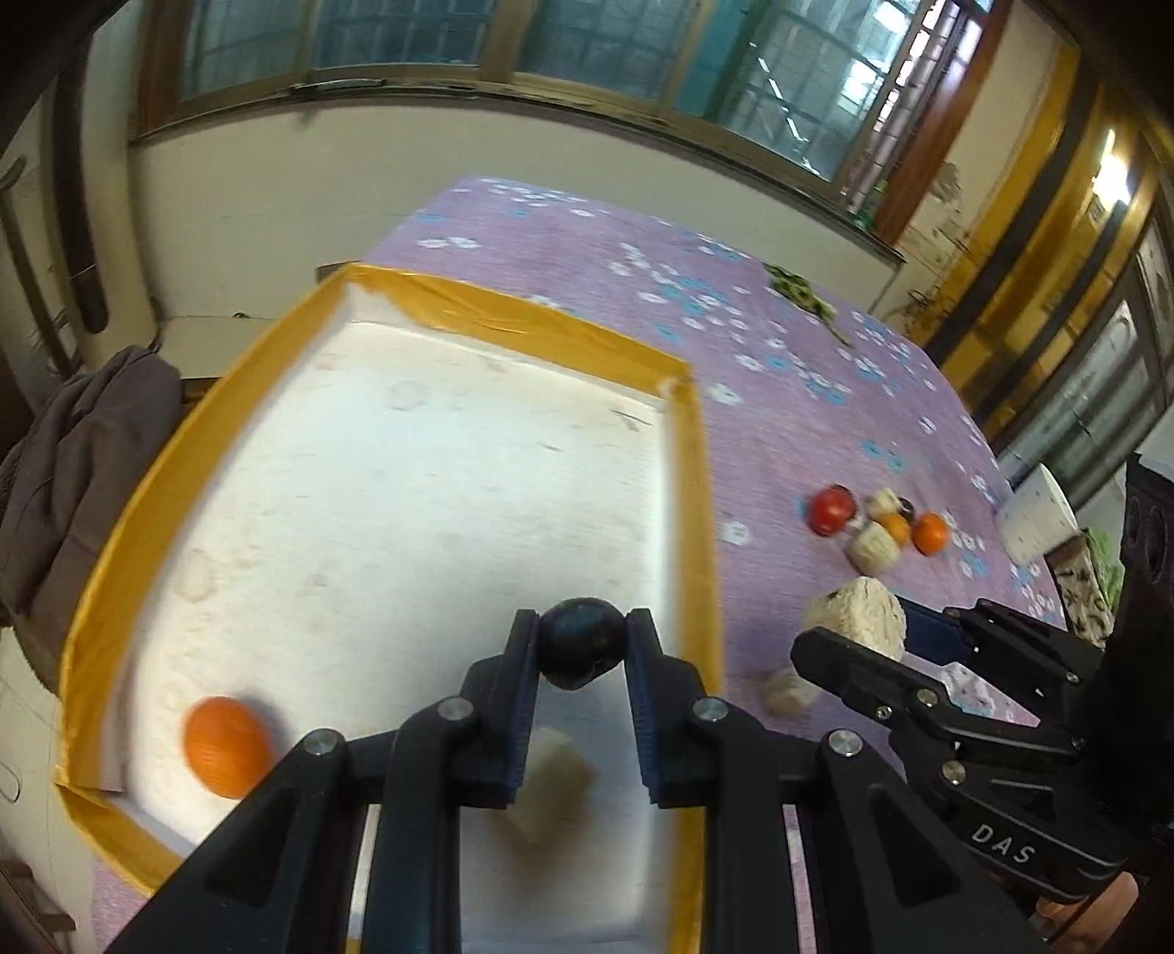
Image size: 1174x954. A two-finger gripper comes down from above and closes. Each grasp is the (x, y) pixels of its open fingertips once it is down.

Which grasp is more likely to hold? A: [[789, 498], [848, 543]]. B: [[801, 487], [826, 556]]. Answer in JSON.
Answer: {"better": "B", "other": "blocked"}

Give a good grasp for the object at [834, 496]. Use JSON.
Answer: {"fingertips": [[812, 491], [817, 550]]}

